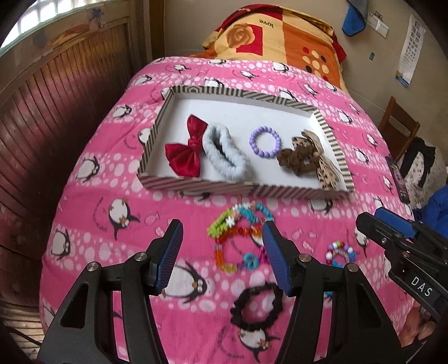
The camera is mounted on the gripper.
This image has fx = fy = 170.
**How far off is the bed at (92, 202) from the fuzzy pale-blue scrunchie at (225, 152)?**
approximately 8.0 inches

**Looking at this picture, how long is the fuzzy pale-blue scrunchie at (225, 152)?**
approximately 3.2 inches

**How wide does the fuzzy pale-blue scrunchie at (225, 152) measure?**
approximately 1.5 inches

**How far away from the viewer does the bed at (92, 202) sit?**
approximately 7.9 inches

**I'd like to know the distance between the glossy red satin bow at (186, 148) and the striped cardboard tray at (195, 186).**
approximately 2.5 inches

